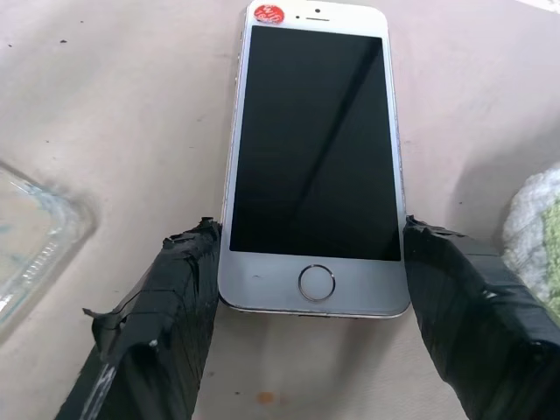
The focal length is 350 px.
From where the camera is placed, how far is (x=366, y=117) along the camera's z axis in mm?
119

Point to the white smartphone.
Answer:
(312, 165)

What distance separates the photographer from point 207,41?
13.4 centimetres

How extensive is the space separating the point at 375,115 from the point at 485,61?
2.17 inches

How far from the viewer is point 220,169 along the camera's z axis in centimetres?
11.4

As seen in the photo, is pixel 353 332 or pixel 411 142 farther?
pixel 411 142

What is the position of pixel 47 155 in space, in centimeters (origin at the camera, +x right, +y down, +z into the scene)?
(-7.6, -1.8, 11.4)

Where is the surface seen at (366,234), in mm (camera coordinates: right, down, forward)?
(27, 7, 101)

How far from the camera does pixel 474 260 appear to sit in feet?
0.222

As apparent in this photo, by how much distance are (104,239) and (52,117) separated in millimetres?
52

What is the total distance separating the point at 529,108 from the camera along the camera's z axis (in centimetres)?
12.5

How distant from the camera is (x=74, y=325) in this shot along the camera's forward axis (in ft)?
0.311

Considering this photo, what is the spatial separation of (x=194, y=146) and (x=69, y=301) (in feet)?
0.197

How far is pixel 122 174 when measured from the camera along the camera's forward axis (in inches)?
4.42

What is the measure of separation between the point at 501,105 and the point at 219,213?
11.0 centimetres

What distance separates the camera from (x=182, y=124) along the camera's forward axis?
0.393 ft

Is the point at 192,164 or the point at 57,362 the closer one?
the point at 57,362
